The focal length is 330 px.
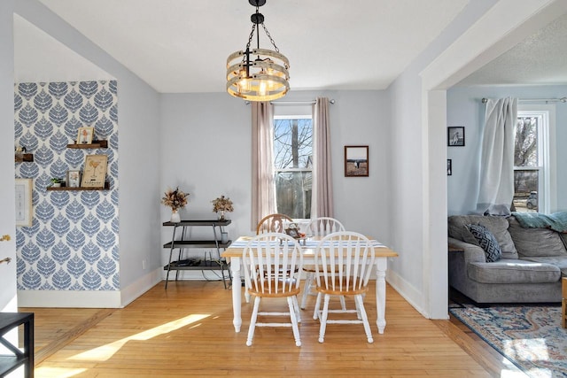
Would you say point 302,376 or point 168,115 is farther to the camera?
point 168,115

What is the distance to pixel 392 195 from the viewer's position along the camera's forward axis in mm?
4496

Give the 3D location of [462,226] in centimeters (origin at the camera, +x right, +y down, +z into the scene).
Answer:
(220, 46, 407)

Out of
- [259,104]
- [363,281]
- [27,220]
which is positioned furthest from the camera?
[259,104]

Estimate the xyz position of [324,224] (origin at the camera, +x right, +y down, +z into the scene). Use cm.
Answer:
(57, 49, 461)

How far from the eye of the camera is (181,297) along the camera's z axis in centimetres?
400

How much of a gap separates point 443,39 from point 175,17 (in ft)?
7.66

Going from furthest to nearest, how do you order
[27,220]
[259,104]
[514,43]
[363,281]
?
[259,104], [27,220], [363,281], [514,43]

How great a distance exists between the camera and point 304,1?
2.48 metres

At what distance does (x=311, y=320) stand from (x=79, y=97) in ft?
11.3

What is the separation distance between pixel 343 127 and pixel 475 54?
2.37 metres

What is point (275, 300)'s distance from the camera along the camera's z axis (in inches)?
151

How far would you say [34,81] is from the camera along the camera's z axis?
365cm

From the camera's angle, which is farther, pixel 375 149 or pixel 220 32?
pixel 375 149

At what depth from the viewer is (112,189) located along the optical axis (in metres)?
3.67

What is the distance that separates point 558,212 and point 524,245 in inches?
30.2

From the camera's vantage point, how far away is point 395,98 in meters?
4.32

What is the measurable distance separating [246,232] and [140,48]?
2667 millimetres

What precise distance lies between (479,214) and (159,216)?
4.43 m

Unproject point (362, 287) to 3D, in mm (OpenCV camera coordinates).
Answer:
(677, 840, 2832)

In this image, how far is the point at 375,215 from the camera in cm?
476

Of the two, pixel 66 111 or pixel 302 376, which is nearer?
pixel 302 376

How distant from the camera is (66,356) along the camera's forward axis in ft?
8.58
